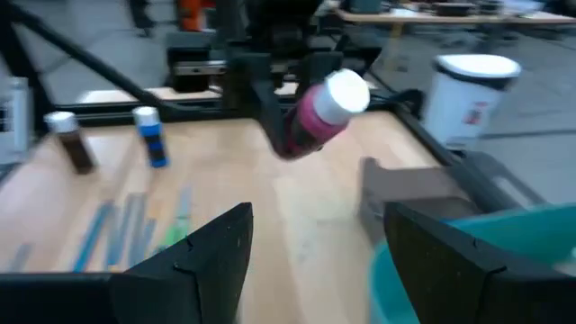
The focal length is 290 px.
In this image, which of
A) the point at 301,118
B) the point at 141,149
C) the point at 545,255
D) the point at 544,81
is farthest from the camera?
the point at 544,81

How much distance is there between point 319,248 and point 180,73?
0.850ft

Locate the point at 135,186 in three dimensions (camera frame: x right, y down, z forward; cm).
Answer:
(-24.0, 3.5, 44.9)

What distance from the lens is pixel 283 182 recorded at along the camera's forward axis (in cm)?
46.9

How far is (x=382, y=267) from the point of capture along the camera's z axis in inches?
9.51

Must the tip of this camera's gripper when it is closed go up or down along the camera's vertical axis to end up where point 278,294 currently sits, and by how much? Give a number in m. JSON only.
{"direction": "down", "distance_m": 0.125}

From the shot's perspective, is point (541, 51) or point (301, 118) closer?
point (301, 118)

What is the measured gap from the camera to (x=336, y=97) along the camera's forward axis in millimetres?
157

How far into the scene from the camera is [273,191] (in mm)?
451

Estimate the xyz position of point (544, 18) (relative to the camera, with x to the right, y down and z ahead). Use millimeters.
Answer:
(1916, -1099, 2172)

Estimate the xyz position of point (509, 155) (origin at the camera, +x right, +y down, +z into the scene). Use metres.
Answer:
(1.568, -0.063, 2.050)

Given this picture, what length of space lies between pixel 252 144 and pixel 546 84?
13.094 feet

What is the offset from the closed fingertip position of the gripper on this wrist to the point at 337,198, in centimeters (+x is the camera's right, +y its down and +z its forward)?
(6.2, 3.4, 33.3)

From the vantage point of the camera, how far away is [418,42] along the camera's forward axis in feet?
14.067

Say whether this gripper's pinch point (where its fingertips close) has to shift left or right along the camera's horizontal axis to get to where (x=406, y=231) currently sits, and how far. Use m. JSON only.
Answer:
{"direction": "right", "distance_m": 0.025}

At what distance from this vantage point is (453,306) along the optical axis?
0.068m

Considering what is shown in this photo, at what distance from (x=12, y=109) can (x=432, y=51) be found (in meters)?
4.439

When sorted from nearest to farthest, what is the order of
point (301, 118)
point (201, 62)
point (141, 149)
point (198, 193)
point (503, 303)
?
point (503, 303), point (301, 118), point (201, 62), point (198, 193), point (141, 149)

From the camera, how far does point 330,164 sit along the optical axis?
0.510 metres

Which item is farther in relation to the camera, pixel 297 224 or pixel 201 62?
pixel 297 224

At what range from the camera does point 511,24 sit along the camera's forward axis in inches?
85.57

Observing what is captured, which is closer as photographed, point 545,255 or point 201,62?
point 201,62

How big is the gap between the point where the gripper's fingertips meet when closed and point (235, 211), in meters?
0.032

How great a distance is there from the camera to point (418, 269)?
8.3cm

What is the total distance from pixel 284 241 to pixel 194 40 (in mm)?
260

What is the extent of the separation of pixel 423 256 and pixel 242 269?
5.3 centimetres

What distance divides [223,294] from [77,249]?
1.248 feet
